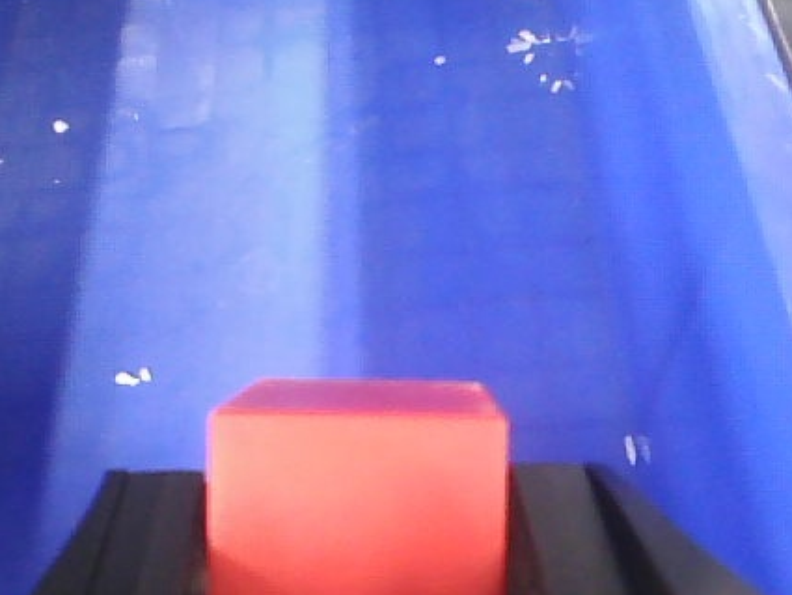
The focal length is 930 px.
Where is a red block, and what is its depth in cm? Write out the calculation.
Position in the image: (356, 517)
Edges: (208, 544), (504, 548)
Size in pixels = √((504 − 208)² + (548 − 544)²) = 296 px
Physical size ≈ 3.3 cm
Depth = focal length × physical size / size in pixels = 930 × 3.3 / 296 = 10.4 cm
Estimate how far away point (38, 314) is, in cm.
43.4
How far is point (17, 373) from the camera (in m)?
0.417
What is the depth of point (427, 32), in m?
0.512
